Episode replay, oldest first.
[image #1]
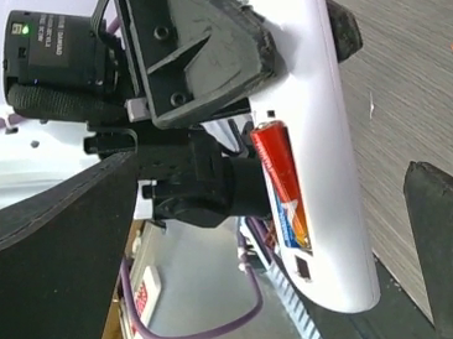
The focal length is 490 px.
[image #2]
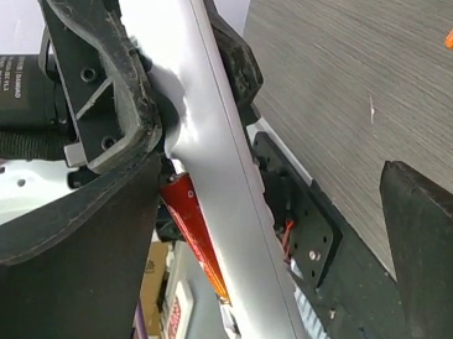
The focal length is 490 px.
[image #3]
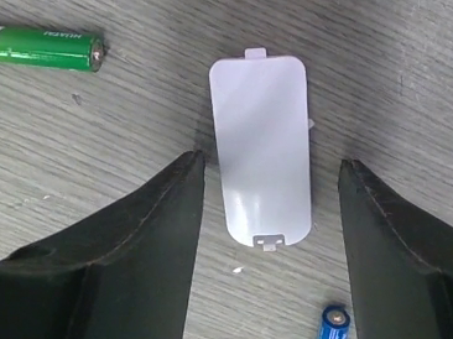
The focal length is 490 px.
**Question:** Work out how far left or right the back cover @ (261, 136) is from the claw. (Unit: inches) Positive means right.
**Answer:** -0.1

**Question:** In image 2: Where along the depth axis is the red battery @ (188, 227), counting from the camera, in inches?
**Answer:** 5.7

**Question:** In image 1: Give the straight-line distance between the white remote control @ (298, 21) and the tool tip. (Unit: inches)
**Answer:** 1.8

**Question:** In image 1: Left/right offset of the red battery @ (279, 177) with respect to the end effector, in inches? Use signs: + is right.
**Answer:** 0.1

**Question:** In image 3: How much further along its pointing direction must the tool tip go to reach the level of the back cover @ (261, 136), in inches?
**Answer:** 0.2

